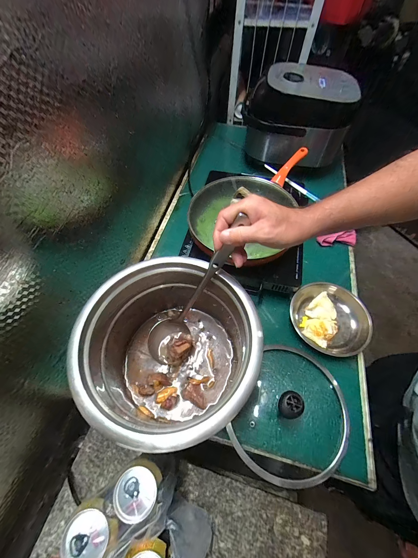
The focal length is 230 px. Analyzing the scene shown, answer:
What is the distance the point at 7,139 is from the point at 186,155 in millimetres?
766

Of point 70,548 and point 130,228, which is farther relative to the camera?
point 130,228

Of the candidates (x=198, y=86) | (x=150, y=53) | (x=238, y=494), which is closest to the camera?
(x=238, y=494)

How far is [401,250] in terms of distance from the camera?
1.71m

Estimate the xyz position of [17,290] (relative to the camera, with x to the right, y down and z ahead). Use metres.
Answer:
(-0.256, 0.015, 0.304)

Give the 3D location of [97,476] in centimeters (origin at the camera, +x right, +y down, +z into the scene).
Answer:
(-20.9, 37.0, 42.8)

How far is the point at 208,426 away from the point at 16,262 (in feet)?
1.04

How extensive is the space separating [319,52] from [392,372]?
6.157 feet

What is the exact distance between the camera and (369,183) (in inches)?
11.31

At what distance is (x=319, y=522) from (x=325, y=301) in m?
0.42

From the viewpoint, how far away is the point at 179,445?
258mm

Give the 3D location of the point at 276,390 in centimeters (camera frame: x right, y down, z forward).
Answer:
(13.5, 22.4, 45.7)

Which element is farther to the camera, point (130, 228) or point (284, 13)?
point (284, 13)

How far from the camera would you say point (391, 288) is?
1.60 metres

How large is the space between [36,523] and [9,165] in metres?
0.62

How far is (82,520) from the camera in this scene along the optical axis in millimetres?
277

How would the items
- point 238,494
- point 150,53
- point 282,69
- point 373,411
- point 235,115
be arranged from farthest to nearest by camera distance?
1. point 235,115
2. point 282,69
3. point 150,53
4. point 373,411
5. point 238,494

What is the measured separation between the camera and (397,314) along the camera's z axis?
5.075 feet

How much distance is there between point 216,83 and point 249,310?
119.8 centimetres

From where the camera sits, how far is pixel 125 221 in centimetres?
55.3

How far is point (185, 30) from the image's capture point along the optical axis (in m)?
0.80

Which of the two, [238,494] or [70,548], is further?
[238,494]

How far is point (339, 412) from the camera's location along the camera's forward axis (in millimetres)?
454
